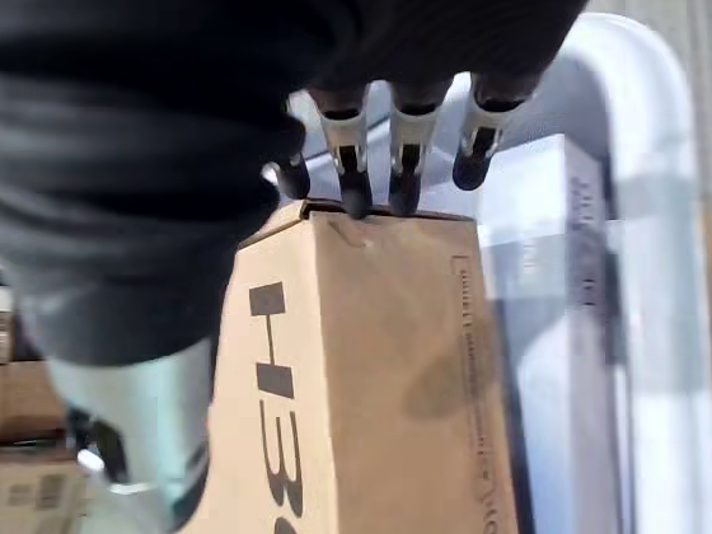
### Given 2.9 inches, is the point at (126, 103) nearer the camera than that?
Yes.

### Which object has the greater depth, the point at (674, 235) or the point at (153, 408)?
The point at (674, 235).

### For this image, determine the depth of the point at (471, 19). Use inches.
2.9 inches.

### Which one is closer to the lens, the point at (211, 385) or the point at (460, 417), in this image?
The point at (211, 385).

### Please tell me the depth of the point at (132, 487) as seen from the camera. Use inches.
3.0 inches.

### So how far is the point at (460, 417) from the point at (132, 487)? Use inches.
5.1 inches.

